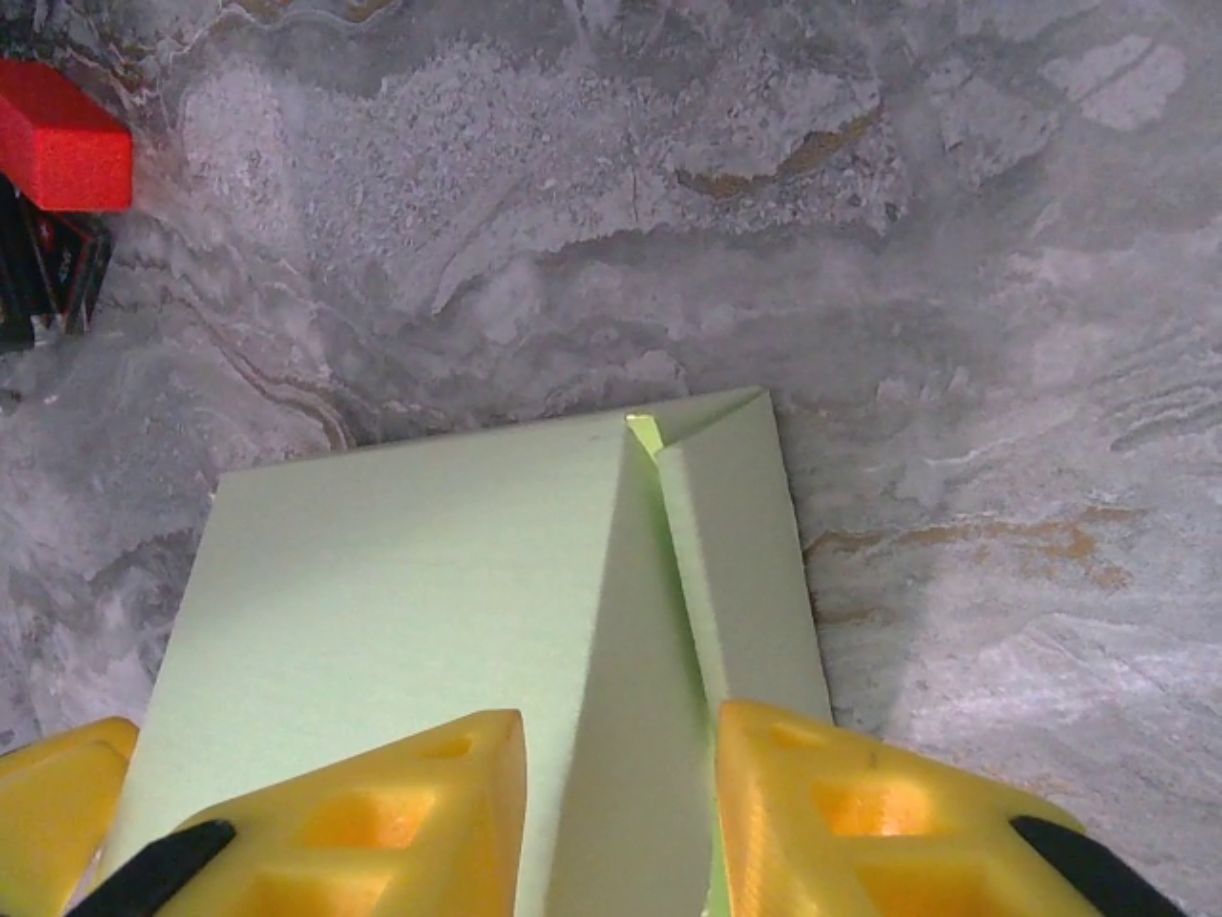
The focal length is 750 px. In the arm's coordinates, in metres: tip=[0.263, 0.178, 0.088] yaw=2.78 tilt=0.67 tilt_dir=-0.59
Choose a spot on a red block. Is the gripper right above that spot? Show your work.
Red block: pixel (65, 151)
Going straight down, the gripper lands at: (843, 549)
Error right in the image ≈ -0.262 m
Error up in the image ≈ 0.091 m
Image right, in the arm's axes = (cos(yaw), sin(yaw)) = (cos(2.78), sin(2.78)) = (-0.935, 0.354)
Image up, in the arm's axes = (-sin(yaw), cos(yaw)) = (-0.354, -0.935)
Move = error right · image right + error up · image up = -0.262 · (-0.935, 0.354) + 0.091 · (-0.354, -0.935) = (0.213, -0.178) m
Target = tip + move = (0.263, 0.178) + (0.213, -0.178) = (0.476, 0.000) m
Distance to move = √(0.213² + (-0.178)²) = 0.278 m
Lined up (within 0.02 m)? 0.278 ≥ 0.02, so no
